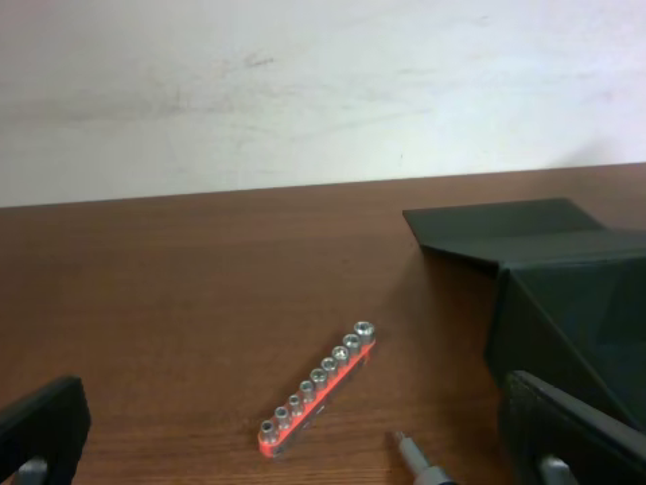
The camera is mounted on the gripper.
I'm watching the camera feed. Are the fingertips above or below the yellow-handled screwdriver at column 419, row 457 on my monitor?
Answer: above
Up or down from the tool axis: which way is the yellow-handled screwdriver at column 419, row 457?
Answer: down
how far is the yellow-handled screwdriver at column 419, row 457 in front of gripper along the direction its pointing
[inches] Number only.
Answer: 3.9
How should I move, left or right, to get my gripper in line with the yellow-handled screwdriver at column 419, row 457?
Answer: right
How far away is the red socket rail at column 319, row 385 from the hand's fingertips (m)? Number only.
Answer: 0.209
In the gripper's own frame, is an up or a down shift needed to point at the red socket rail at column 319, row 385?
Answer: down
